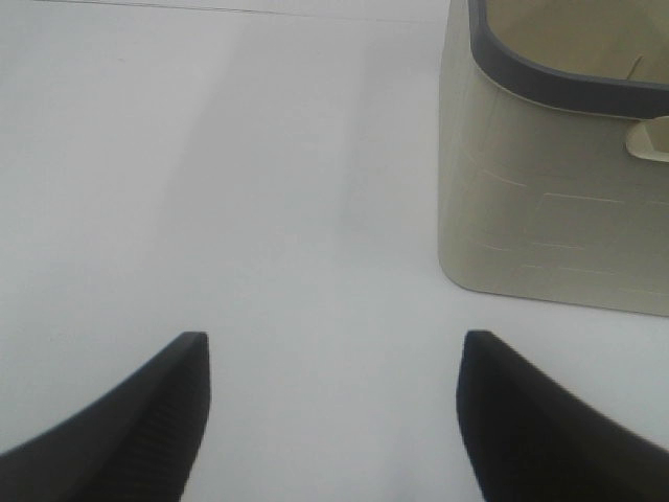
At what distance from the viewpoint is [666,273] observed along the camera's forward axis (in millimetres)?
370

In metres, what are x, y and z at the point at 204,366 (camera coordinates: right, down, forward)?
(-0.028, 0.029, 0.114)

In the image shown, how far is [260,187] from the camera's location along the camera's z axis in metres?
0.49

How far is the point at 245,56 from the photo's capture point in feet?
2.04

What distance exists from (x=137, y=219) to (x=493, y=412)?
41.1cm

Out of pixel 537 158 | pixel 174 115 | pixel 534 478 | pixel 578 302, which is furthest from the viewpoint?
pixel 174 115

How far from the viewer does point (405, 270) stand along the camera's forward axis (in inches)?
17.02

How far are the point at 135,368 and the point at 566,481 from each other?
34.8 cm

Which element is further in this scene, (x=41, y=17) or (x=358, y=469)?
(x=41, y=17)

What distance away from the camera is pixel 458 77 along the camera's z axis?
0.39 meters

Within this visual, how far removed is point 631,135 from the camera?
28.4 cm

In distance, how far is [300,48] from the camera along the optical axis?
0.64 metres

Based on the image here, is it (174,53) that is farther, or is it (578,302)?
(174,53)

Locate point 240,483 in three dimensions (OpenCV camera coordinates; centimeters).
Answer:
(-5.8, 15.5, 32.7)

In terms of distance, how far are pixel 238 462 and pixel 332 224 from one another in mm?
208

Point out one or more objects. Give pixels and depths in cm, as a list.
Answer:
- white table [210, 188]: 48.3 cm
- beige bin [544, 209]: 33.9 cm

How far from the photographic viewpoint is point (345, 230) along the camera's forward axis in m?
0.46

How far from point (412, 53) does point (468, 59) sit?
1.039 ft
